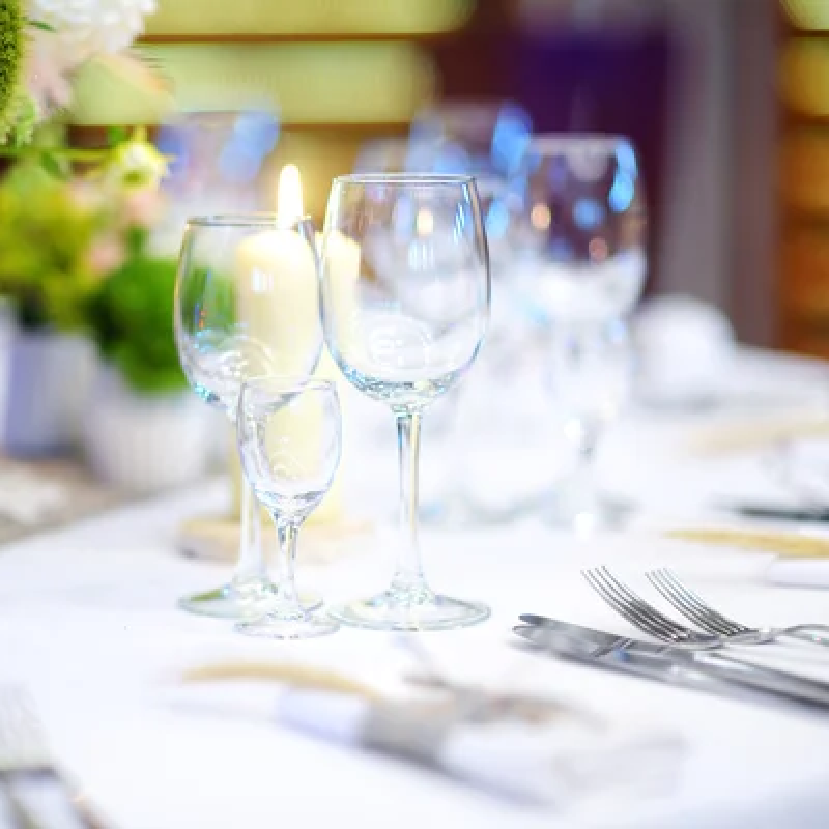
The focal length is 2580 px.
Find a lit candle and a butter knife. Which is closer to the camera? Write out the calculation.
Lit candle: pixel (284, 305), depth ≈ 124.7 cm
Butter knife: pixel (724, 664), depth ≈ 110.4 cm
Compare the depths: 110.4 < 124.7
Closer: butter knife
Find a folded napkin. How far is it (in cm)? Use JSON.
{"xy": [456, 736], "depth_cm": 97.5}
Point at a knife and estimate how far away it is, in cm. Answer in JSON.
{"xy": [703, 664], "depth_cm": 108.8}
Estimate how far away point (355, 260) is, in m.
1.17
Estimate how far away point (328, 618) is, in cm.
120.1
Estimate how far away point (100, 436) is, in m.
1.64
